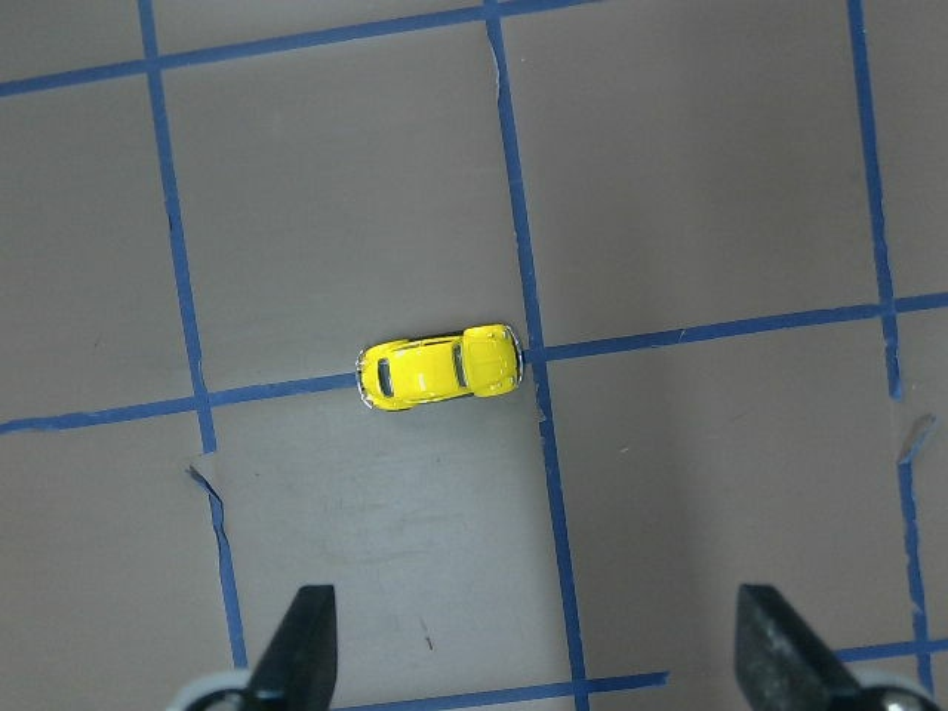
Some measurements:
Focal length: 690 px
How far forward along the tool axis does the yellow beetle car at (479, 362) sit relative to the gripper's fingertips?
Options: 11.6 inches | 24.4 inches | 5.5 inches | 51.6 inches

11.6 inches

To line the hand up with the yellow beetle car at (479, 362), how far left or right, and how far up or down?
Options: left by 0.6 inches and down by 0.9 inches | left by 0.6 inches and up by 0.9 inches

left by 0.6 inches and up by 0.9 inches

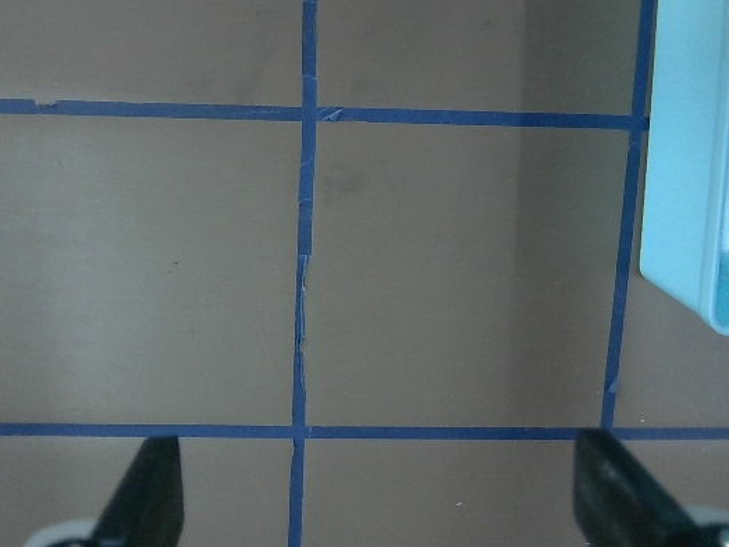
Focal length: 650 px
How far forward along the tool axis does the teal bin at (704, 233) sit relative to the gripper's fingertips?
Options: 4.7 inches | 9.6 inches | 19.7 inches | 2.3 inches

9.6 inches

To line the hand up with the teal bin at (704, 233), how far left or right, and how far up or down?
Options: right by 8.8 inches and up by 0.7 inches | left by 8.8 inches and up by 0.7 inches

right by 8.8 inches and up by 0.7 inches

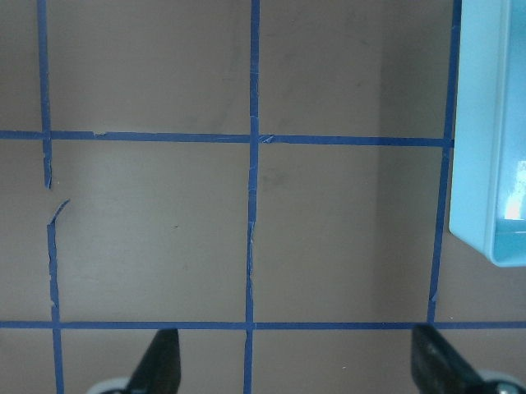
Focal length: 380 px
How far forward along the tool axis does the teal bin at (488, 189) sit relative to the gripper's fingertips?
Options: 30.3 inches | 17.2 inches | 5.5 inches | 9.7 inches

9.7 inches

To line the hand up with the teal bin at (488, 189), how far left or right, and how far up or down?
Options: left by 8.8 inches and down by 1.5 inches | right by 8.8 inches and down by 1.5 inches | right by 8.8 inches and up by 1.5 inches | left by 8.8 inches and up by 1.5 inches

right by 8.8 inches and up by 1.5 inches

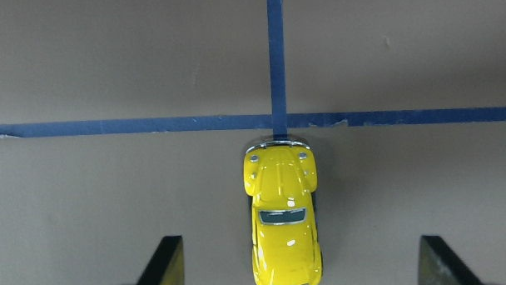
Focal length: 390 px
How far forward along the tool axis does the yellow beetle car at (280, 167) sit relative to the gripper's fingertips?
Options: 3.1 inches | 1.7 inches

3.1 inches

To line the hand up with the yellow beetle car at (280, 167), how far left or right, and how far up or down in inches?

left by 0.2 inches and up by 0.4 inches

